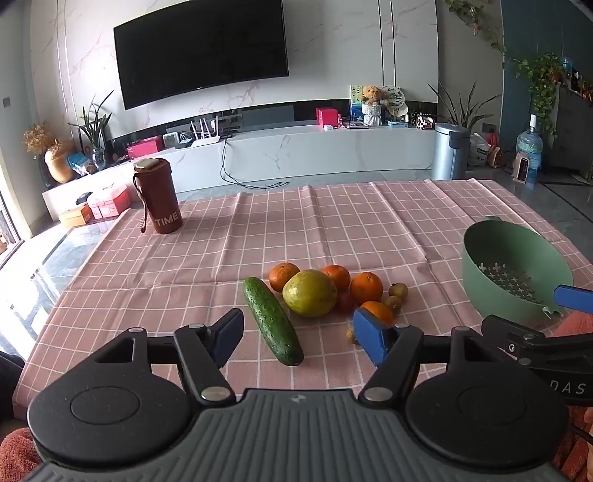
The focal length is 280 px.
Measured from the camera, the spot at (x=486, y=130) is 1.9 metres away.
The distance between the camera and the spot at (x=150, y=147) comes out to 1.7 metres.
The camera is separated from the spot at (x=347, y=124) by 1.8 metres.
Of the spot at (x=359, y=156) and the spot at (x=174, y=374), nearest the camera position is the spot at (x=174, y=374).
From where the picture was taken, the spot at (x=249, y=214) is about 0.6 metres away.
